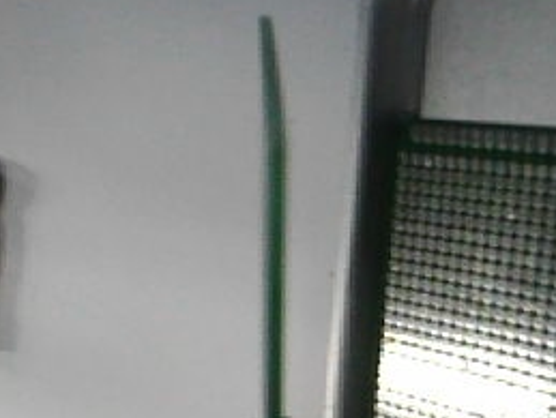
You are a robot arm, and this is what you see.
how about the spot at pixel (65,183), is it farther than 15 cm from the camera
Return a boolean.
true
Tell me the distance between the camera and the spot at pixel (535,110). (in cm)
17.7
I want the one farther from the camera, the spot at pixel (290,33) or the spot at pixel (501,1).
spot at pixel (290,33)
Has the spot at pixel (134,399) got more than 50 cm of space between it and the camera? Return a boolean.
false
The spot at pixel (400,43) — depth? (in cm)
19.3
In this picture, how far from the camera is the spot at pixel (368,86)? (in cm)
19.2
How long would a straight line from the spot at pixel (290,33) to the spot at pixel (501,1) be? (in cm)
5.1
